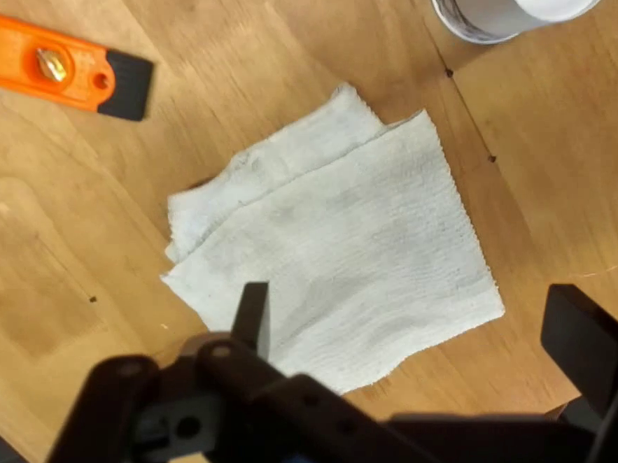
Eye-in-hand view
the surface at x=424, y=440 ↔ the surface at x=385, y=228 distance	275 mm
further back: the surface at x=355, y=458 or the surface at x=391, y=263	the surface at x=391, y=263
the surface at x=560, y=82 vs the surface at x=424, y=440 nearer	the surface at x=424, y=440
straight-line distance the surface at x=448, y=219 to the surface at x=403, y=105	84 mm
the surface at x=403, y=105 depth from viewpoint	344 mm
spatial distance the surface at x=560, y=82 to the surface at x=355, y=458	336 mm
